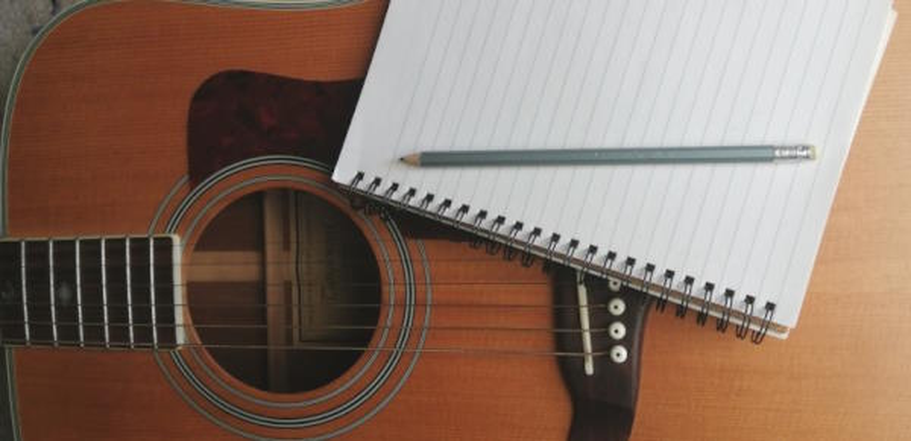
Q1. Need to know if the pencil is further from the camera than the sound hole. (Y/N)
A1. N.

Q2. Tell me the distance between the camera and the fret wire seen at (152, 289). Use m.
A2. Around 0.474 m.

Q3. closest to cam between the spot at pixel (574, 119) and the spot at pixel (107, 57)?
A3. The spot at pixel (574, 119).

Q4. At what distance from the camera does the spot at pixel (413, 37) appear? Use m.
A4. Around 0.447 m.

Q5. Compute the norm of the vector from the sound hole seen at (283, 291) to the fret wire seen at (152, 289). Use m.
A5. Around 0.068 m.

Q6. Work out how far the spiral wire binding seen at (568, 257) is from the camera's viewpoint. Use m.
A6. Around 0.421 m.

